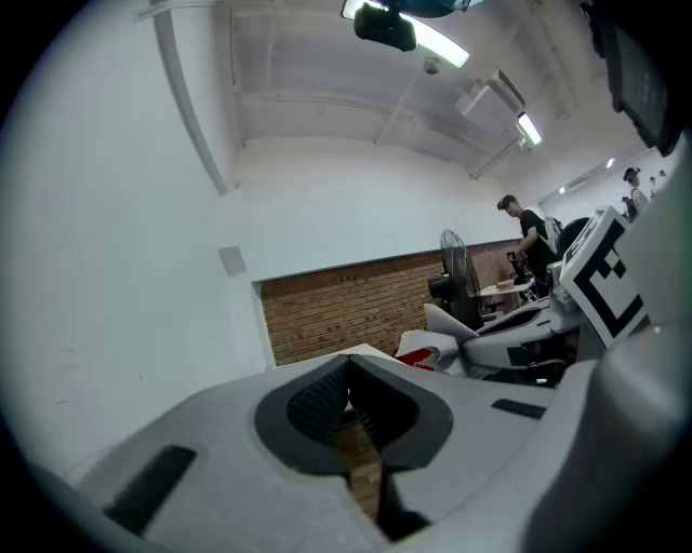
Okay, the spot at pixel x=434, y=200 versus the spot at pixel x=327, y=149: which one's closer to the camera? The spot at pixel x=327, y=149
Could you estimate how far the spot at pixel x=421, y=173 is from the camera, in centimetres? 199 cm
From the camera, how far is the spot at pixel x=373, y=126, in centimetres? 169 cm
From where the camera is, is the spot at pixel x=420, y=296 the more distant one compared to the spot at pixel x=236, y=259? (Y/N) Y
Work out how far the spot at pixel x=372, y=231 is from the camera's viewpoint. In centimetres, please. 152 cm
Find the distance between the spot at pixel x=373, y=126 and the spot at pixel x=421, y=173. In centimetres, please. 92 cm
